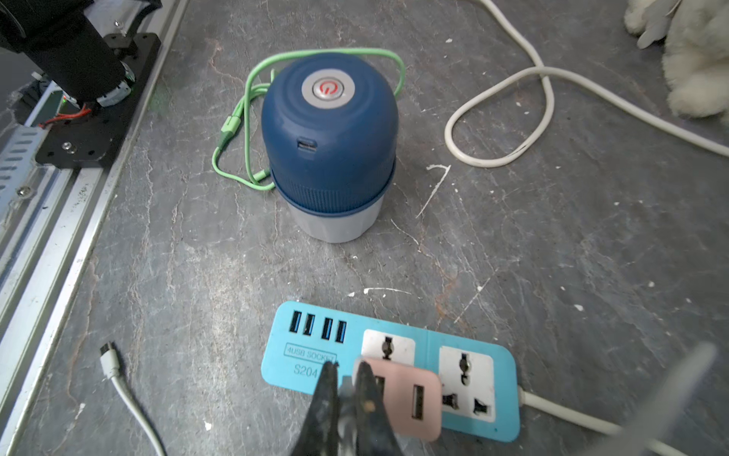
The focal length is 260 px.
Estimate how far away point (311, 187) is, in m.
0.149
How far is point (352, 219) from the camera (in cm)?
18.5
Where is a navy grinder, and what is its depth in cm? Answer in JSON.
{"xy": [329, 145], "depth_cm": 13.2}
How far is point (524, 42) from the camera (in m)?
0.336
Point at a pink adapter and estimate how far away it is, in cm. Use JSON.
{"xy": [411, 398], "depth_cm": 12.3}
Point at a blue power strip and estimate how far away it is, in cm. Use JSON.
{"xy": [283, 371], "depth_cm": 16.0}
